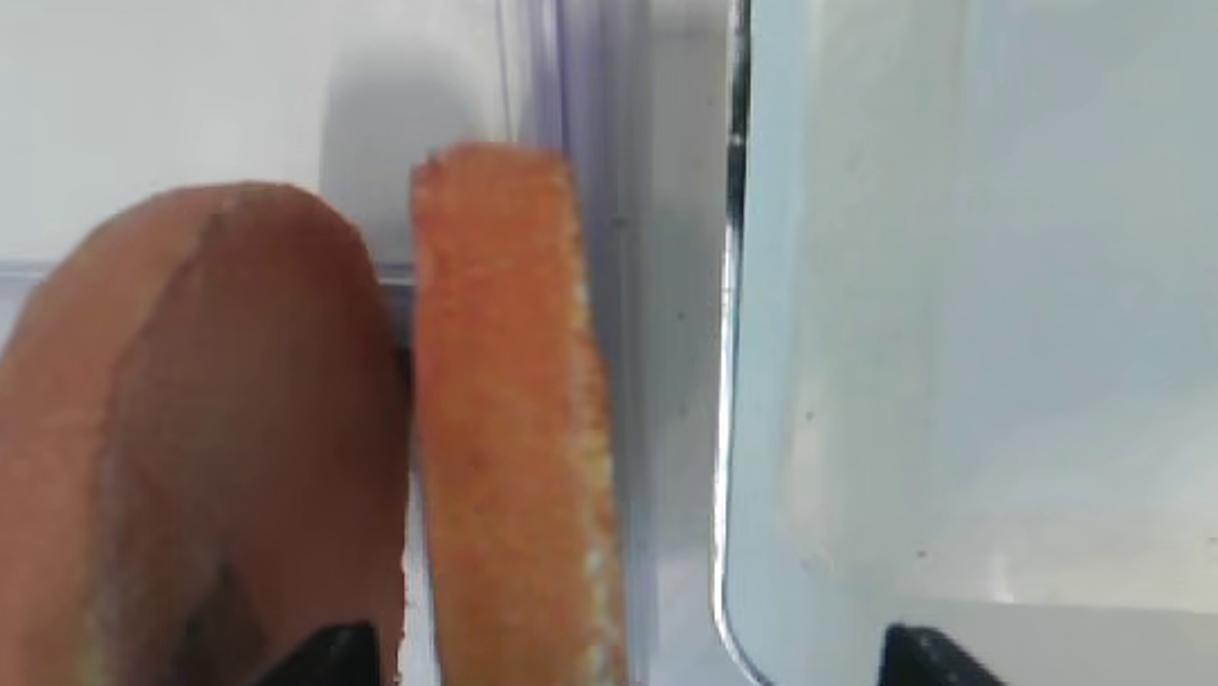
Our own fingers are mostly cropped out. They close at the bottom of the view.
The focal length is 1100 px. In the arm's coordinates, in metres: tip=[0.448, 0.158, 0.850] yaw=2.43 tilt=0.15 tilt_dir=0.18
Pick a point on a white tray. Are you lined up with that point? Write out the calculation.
White tray: pixel (1030, 392)
Where the gripper would land: (629, 669)
Offset right in the image ≈ 0.060 m
Offset up in the image ≈ 0.000 m
Image right, in the arm's axes = (cos(yaw), sin(yaw)) = (cos(2.43), sin(2.43)) = (-0.757, 0.653)
Image up, in the arm's axes = (-sin(yaw), cos(yaw)) = (-0.653, -0.757)
Move = offset right * image right + offset up * image up = 0.060 * (-0.757, 0.653) + 0.000 * (-0.653, -0.757) = (-0.045, 0.039) m
Goal = tip + move = (0.448, 0.158) + (-0.045, 0.039) = (0.403, 0.197) m
Distance to move = sqrt((-0.045)^2 + 0.039^2) = 0.060 m
Lined up (within 0.02 m)? 0.060 >= 0.02, so no
